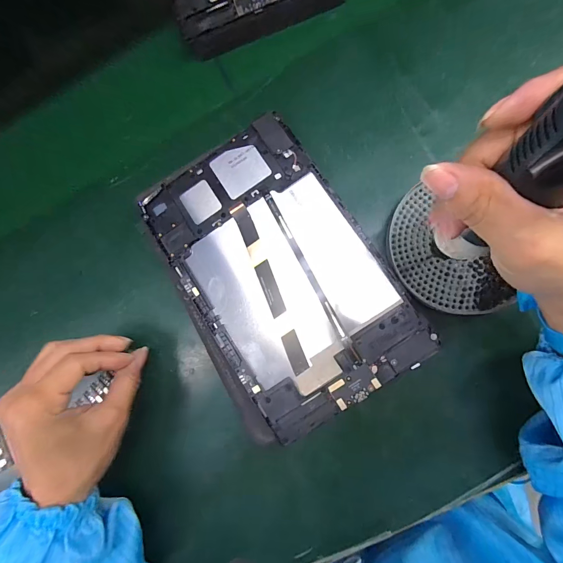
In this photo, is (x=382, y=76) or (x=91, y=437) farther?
(x=382, y=76)

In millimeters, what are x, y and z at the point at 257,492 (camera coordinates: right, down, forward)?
(-20, 178, 281)

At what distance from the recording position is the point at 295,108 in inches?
11.83

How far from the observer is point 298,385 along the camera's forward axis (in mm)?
267

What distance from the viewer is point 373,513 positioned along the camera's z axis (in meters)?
0.270

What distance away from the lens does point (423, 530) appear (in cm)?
28.3

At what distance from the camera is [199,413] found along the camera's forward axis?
0.962ft

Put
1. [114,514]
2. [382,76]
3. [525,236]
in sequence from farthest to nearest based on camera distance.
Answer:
1. [382,76]
2. [114,514]
3. [525,236]

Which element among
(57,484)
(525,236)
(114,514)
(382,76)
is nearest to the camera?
(525,236)

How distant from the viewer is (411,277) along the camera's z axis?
27.3 centimetres

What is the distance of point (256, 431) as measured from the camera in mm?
273

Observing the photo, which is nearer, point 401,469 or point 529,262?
point 529,262

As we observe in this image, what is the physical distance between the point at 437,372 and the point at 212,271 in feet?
0.674

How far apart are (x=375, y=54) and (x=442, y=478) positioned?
1.183 ft

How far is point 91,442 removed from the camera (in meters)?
0.223

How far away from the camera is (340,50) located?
304mm

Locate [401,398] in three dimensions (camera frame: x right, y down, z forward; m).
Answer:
(0.098, 0.095, 0.271)

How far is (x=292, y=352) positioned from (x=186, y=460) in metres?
0.141

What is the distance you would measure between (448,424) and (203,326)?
214mm

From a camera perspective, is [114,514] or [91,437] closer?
[91,437]

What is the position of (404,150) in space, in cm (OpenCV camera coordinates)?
(10.4, -11.2, 28.4)

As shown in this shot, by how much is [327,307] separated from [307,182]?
108 millimetres

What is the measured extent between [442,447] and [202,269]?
243 mm
